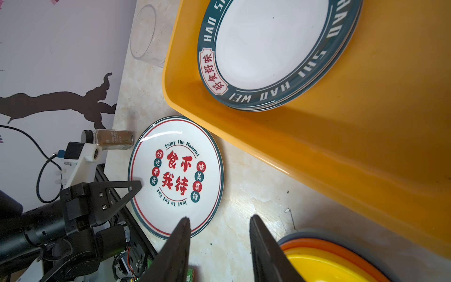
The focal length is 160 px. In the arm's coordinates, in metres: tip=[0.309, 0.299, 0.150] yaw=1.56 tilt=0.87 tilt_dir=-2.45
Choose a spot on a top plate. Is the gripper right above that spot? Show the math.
Top plate: at (268, 44)
Spot straight below the gripper: (282, 190)
Gap right in the picture ≈ 0.004 m
Gap up in the picture ≈ 0.168 m
Picture right, in the arm's axes = (cos(yaw), sin(yaw)) = (cos(1.56), sin(1.56)) = (0.011, 1.000)
Picture up, in the arm's axes = (-sin(yaw), cos(yaw)) = (-1.000, 0.011)
Move = gap right × picture right + gap up × picture up = 0.004 × (0.011, 1.000) + 0.168 × (-1.000, 0.011) = (-0.168, 0.006) m
New position = tip + move = (0.309, 0.299) + (-0.168, 0.006) = (0.141, 0.305) m
Distance to move = √((-0.168)² + 0.006²) = 0.168 m
Lined up (within 0.02 m)? 0.168 ≥ 0.02, so no
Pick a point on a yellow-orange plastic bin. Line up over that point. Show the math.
Yellow-orange plastic bin: at (359, 138)
Spot straight below the gripper: (282, 190)
Gap right in the picture ≈ 0.079 m
Gap up in the picture ≈ 0.055 m
Picture right, in the arm's axes = (cos(yaw), sin(yaw)) = (cos(1.56), sin(1.56)) = (0.011, 1.000)
Picture up, in the arm's axes = (-sin(yaw), cos(yaw)) = (-1.000, 0.011)
Move = gap right × picture right + gap up × picture up = 0.079 × (0.011, 1.000) + 0.055 × (-1.000, 0.011) = (-0.054, 0.080) m
New position = tip + move = (0.309, 0.299) + (-0.054, 0.080) = (0.255, 0.379) m
Distance to move = √((-0.054)² + 0.080²) = 0.097 m
Lined up to begin with (within 0.02 m)? 0.097 ≥ 0.02, so no
